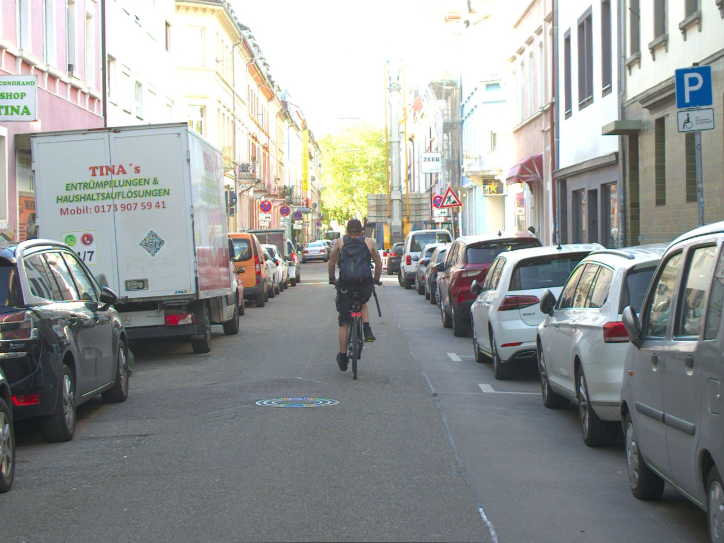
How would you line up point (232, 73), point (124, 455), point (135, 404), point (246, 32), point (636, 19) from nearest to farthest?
point (124, 455) → point (135, 404) → point (636, 19) → point (232, 73) → point (246, 32)

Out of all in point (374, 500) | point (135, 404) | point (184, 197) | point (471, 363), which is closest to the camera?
point (374, 500)

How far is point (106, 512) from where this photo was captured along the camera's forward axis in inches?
347

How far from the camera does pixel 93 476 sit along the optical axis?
1017 centimetres

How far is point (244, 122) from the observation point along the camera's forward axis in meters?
78.1

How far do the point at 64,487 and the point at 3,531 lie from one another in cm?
142

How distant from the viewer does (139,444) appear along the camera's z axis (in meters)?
12.0

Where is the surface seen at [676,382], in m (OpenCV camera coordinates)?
(1.59, 0.56, 7.86)

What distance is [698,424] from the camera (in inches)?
291

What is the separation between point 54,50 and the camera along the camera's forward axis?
31922 millimetres

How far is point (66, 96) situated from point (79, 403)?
20825 millimetres

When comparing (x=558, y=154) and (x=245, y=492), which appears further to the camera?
(x=558, y=154)

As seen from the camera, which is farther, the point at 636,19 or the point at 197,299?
the point at 636,19

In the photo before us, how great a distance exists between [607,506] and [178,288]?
501 inches

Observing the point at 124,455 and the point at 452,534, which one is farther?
the point at 124,455

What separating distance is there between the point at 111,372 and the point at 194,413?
848 millimetres

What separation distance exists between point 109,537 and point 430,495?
2108 millimetres

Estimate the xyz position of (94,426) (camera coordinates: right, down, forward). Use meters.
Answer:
(-2.28, 1.31, 13.22)

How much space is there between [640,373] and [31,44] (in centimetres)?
2283

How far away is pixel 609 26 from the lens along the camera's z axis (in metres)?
35.1

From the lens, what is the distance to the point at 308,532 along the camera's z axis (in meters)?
8.12

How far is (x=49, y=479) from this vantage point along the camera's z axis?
10205mm

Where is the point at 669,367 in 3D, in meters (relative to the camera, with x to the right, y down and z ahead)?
(1.60, 0.50, 8.10)
